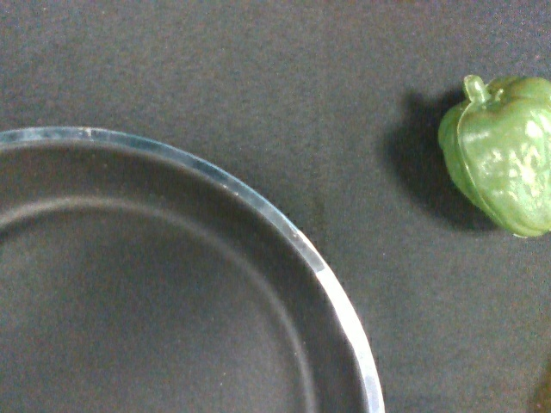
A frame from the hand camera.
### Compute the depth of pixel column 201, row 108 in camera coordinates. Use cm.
22.9 cm

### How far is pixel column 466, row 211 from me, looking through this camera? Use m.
0.228 m

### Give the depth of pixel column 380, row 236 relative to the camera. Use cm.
22.9 cm

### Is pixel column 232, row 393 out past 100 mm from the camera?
yes

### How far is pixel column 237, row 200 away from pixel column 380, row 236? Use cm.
7.1 cm

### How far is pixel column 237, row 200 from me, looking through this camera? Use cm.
19.4 cm

